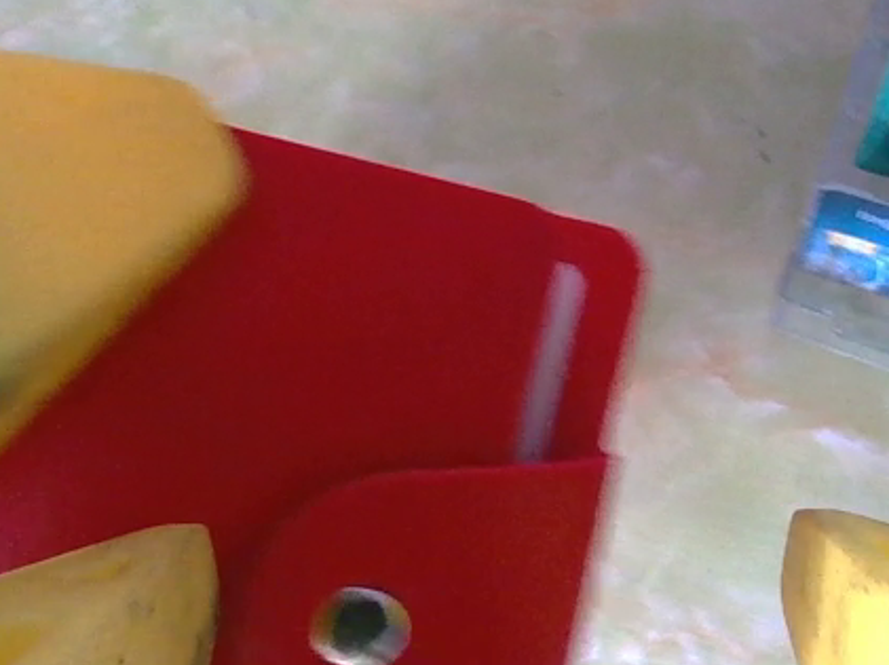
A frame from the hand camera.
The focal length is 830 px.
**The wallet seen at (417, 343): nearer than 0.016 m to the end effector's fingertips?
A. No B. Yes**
A

